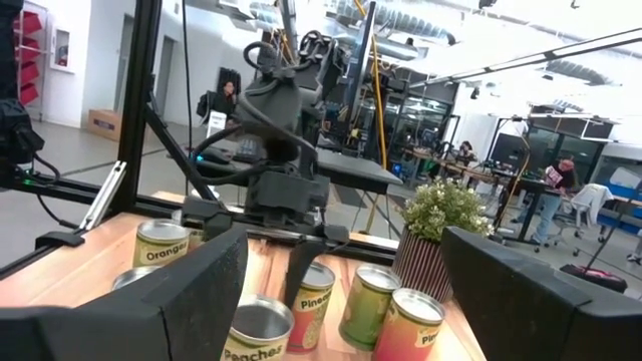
If the camera were rotated 180 degrees about its viewing axis, would the green-labelled can at [375, 281] appear to the left of the gripper?
Answer: yes
Do you disagree or agree: the gripper isn't to the left of the green-labelled can at [375, 281] in the wrist camera image.
Answer: disagree
If a horizontal line sweeps up the photo from its bottom edge, which would it touch first, the yellow-green can at [162, 235] or the Pineapple can at [315, 291]?
Answer: the Pineapple can
Sorting the Pineapple can at [315, 291] and the yellow-green can at [162, 235] by pixel row counted from the top, smallest first, which ends up first in the list: the yellow-green can at [162, 235] or the Pineapple can at [315, 291]?
Answer: the yellow-green can
If the Pineapple can at [315, 291] were nudged slightly to the left from the camera's view, would the Pineapple can at [315, 291] and the yellow-green can at [162, 235] end up closer together or further apart?
Answer: closer together
Counting the Pineapple can at [315, 291] and the yellow-green can at [162, 235], how many lie further left in the image than the yellow-green can at [162, 235]: none or one?
Answer: none
